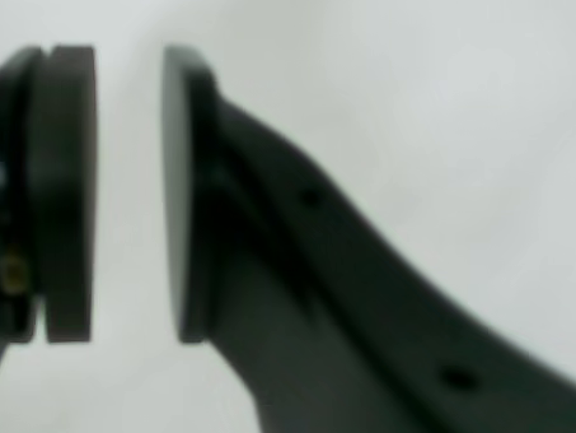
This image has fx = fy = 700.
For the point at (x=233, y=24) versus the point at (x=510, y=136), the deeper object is the point at (x=510, y=136).
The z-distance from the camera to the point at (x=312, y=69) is 28.2 cm.
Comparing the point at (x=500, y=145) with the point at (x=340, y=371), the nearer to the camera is the point at (x=340, y=371).
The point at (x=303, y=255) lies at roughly 7.6 cm from the camera.
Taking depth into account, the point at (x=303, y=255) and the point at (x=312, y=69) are 21.6 cm apart.
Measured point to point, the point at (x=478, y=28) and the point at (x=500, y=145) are 5.0 cm apart.
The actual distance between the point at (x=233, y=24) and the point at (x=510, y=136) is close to 12.4 cm.
